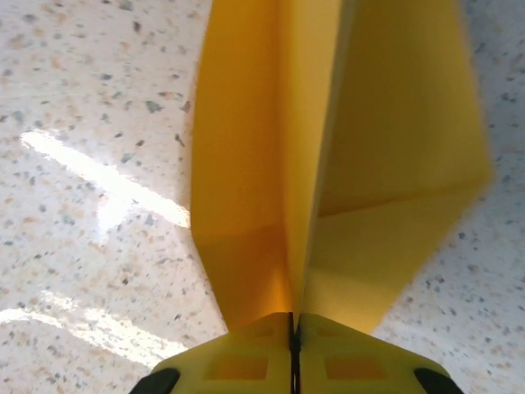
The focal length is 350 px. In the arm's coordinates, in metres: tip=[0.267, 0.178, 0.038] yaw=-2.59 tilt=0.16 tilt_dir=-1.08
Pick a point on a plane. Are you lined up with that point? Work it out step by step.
Plane: pixel (257, 160)
Where the gripper would land: (293, 275)
Gap right in the picture ≈ -0.010 m
Gap up in the picture ≈ 0.040 m
Picture right, in the arm's axes = (cos(yaw), sin(yaw)) = (cos(-2.59), sin(-2.59)) = (-0.852, -0.524)
Picture up, in the arm's axes = (-sin(yaw), cos(yaw)) = (0.524, -0.852)
Move = gap right · picture right + gap up · picture up = -0.010 · (-0.852, -0.524) + 0.040 · (0.524, -0.852) = (0.029, -0.029) m
New position = tip + move = (0.267, 0.178) + (0.029, -0.029) = (0.296, 0.149) m
Distance to move = √(0.029² + (-0.029)²) = 0.041 m
Lined up (within 0.02 m)? 0.041 ≥ 0.02, so no
